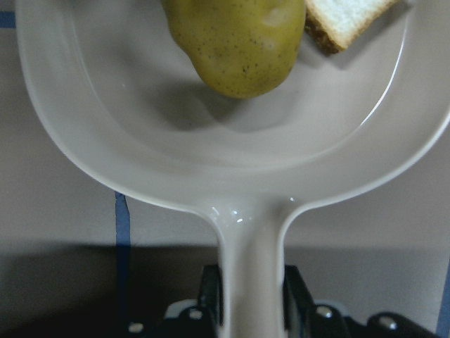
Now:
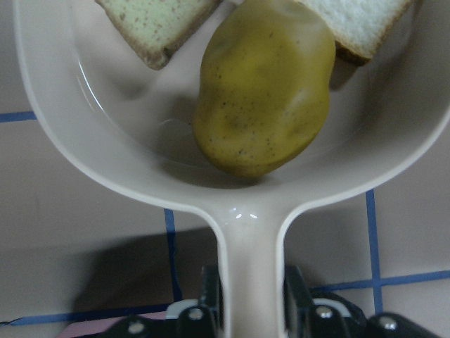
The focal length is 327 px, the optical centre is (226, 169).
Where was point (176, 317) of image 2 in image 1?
on the gripper
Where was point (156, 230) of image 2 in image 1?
[103, 238]
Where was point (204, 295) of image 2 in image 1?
on the gripper
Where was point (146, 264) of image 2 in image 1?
[82, 285]
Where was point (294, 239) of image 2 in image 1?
[318, 282]
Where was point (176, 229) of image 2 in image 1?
[132, 241]
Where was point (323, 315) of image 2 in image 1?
on the gripper
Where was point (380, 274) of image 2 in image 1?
out of view
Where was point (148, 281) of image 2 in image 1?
[84, 308]
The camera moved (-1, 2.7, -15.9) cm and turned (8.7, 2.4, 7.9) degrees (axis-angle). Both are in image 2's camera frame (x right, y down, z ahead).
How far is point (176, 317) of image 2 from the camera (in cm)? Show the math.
In image 1: it moves with the camera, so can't triangulate
Estimated depth ≈ 11.4 cm
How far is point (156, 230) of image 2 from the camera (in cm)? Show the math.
In image 1: (103, 238)
Lens distortion: small
With the camera's turn undone = (103, 238) rotated by (-8.7, -2.4, -7.9) degrees = (96, 312)
Disparity in y = 312 - 230 = 82 px
Pixels from centre = 312 - 169 = 143 px
Depth = (focal length · move down - pixels from centre · move ahead) / disparity = (327 · 2.7 - 143 · (-15.9)) / 82 = (882.9 - (-2273.7)) / 82 = 3156.6 / 82 = 38.5 cm
